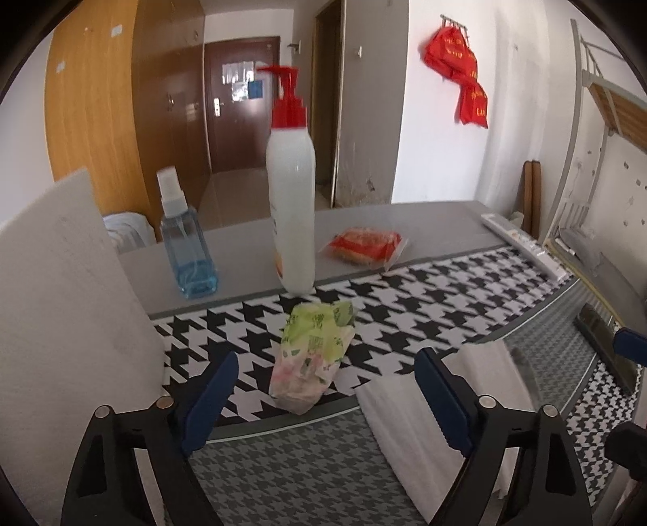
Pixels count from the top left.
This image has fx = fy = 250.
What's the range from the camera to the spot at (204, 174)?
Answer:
Maybe 99.4 inches.
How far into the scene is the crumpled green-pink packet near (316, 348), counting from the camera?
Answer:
The depth is 6.3 inches.
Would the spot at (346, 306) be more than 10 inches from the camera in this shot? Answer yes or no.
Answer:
no
